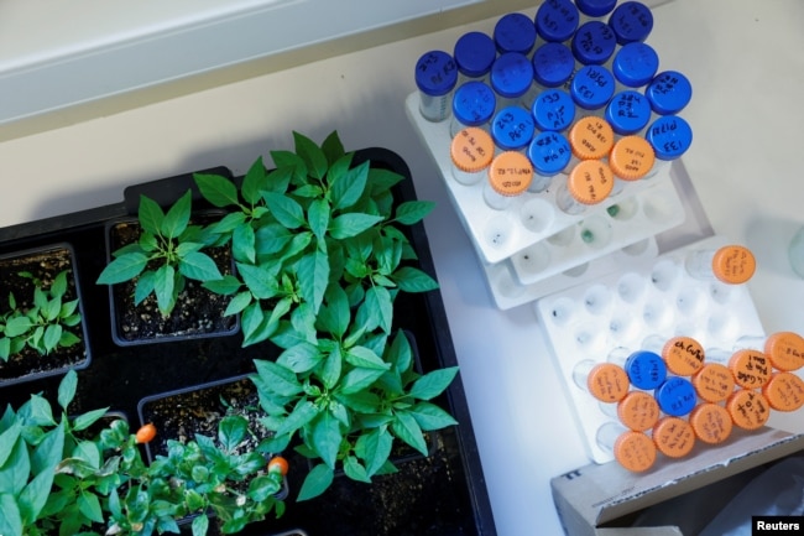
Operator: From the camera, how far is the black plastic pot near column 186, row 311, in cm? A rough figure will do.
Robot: 56
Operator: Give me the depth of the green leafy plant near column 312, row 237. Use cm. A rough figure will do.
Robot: 50
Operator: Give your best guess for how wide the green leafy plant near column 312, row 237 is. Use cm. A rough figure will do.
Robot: 12
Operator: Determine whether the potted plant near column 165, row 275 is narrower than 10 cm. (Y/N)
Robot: Y.
